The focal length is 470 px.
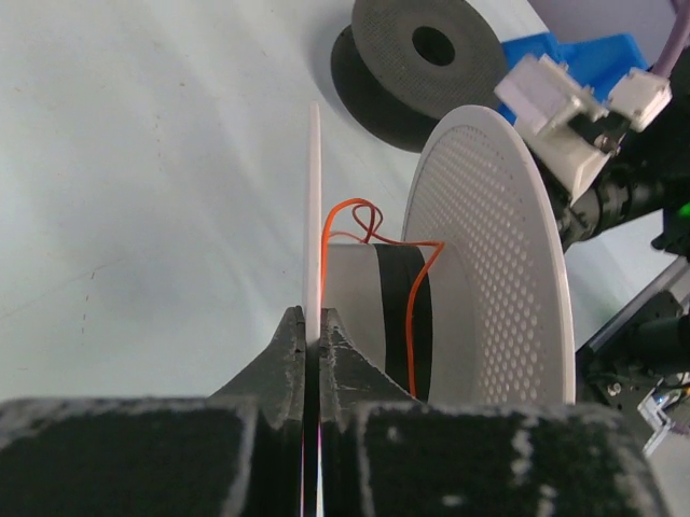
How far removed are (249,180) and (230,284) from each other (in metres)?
0.109

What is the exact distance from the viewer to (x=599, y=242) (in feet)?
2.008

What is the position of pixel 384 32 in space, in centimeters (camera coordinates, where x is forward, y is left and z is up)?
(49.7, -4.1, 24.2)

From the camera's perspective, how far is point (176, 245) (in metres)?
0.404

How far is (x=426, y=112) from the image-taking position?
1.580ft

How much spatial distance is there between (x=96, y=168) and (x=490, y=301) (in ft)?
1.227

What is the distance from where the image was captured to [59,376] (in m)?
0.337

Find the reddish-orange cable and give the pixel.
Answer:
[410,332]

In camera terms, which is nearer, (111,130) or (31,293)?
(31,293)

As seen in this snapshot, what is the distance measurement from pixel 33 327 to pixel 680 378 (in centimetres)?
68.8

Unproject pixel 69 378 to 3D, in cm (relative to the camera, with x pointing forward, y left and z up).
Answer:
(33.9, 21.0, -9.1)

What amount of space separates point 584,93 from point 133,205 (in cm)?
35.1

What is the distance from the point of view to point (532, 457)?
0.033 metres

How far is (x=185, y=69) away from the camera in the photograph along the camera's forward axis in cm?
46.7

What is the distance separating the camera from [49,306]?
350mm

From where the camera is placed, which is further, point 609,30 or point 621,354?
point 609,30

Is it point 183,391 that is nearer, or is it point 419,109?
point 183,391

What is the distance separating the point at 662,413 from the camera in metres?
0.551
